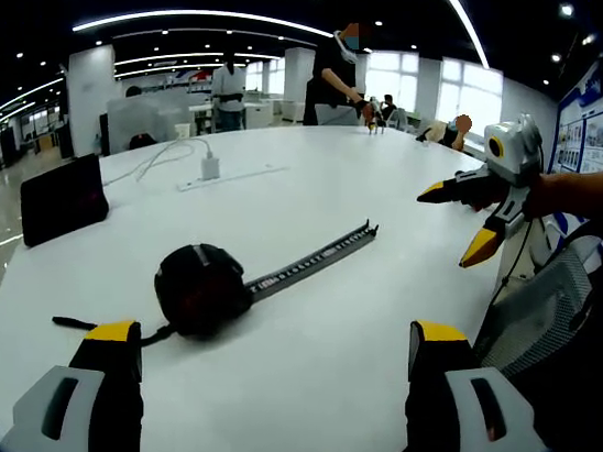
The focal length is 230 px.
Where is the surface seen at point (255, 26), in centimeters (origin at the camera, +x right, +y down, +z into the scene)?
(-92.7, -450.7, 376.7)

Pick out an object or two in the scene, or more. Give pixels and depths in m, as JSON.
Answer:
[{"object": "table", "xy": [321, 191], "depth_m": 0.532}, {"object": "blade", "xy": [315, 256], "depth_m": 0.319}, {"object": "case", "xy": [199, 287], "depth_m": 0.174}]

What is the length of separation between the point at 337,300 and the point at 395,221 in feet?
0.822

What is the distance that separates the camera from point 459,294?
280 mm

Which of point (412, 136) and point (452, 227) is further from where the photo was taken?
point (412, 136)

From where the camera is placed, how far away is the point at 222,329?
0.221 meters

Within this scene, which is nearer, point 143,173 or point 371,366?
point 371,366

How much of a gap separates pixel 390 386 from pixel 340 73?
175.8 centimetres

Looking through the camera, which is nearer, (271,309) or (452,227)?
(271,309)

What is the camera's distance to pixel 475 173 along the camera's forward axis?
0.808 ft

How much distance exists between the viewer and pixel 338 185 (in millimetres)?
575

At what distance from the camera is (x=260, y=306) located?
25.5cm

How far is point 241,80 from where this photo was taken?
2.545m

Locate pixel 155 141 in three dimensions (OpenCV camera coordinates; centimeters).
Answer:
(-71.3, -41.7, 93.0)

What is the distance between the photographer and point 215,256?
7.60 inches

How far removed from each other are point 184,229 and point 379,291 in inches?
12.59

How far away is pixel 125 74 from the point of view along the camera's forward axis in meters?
3.868

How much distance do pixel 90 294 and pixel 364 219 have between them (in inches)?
18.98
